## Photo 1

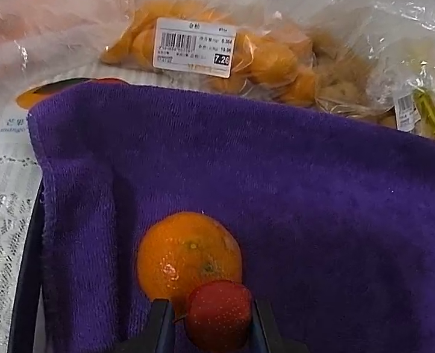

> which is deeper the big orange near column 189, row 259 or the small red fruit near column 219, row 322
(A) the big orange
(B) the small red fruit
(A)
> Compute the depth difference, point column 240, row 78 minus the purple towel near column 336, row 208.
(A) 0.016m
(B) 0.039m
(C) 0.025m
(B)
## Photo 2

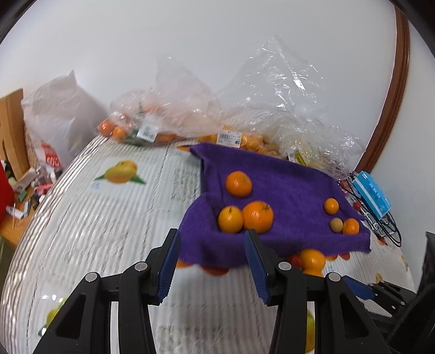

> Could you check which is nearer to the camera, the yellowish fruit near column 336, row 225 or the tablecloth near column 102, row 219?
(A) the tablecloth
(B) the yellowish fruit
(A)
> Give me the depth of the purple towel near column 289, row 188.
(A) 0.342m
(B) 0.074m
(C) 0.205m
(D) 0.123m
(A)
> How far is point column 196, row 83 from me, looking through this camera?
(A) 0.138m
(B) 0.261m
(B)
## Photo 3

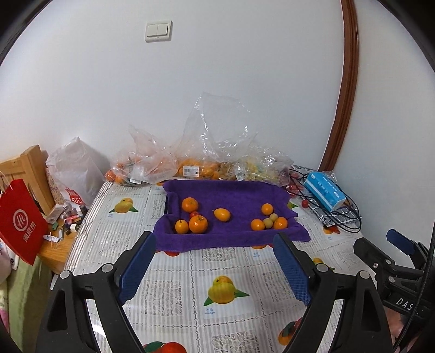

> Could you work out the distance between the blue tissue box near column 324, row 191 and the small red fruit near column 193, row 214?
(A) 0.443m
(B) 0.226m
(A)
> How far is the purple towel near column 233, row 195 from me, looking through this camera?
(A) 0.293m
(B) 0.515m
(B)
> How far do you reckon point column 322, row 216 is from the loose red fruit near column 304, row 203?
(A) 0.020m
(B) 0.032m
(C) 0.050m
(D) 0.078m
(D)
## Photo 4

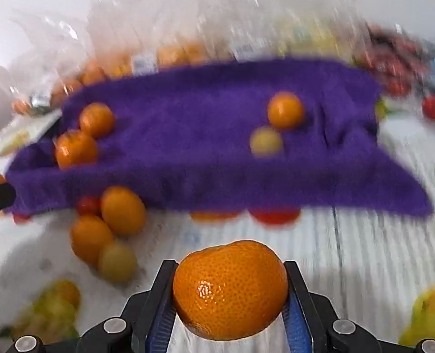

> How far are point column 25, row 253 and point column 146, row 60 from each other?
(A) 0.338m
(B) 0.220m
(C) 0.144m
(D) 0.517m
(A)
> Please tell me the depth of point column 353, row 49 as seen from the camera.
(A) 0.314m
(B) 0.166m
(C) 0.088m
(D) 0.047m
(A)
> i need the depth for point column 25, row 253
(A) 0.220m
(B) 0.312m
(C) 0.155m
(A)
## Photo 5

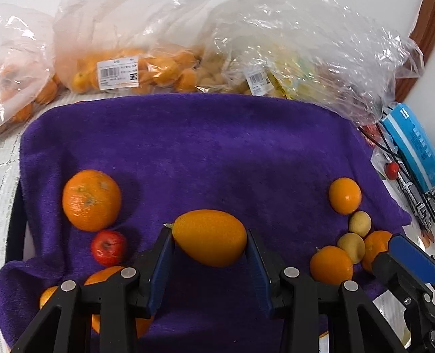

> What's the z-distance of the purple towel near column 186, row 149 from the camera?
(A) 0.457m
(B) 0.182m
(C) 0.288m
(B)
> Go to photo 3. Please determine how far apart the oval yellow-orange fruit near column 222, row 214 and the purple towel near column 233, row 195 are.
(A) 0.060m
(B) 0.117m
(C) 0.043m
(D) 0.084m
(B)
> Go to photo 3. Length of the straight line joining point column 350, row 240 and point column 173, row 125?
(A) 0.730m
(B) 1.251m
(A)
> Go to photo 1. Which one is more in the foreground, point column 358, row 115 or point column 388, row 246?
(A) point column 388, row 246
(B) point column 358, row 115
(A)
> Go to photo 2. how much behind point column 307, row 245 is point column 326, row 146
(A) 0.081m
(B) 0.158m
(B)
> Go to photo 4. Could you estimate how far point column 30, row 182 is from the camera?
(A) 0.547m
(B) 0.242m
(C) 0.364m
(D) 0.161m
(B)
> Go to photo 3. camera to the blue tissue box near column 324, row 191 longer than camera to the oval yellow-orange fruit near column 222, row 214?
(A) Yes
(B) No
(A)
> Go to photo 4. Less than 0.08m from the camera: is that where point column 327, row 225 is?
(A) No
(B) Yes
(A)
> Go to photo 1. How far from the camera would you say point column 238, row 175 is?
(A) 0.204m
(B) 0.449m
(A)
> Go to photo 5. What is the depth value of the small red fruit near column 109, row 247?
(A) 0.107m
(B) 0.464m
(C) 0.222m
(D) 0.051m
(A)
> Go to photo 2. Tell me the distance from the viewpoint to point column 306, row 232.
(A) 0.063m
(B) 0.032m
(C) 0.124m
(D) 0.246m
(D)
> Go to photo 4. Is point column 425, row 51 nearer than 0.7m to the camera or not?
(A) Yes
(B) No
(A)
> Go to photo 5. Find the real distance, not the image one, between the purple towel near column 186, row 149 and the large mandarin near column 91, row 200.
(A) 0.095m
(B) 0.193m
(A)
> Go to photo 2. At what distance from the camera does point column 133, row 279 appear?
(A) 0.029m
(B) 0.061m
(B)
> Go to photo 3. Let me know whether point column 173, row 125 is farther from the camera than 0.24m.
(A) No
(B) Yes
(B)
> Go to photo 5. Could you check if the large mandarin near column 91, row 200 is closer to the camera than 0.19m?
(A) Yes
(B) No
(A)
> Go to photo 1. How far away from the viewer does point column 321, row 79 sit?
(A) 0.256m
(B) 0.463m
(A)
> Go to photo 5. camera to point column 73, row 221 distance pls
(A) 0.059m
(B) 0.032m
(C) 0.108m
(C)
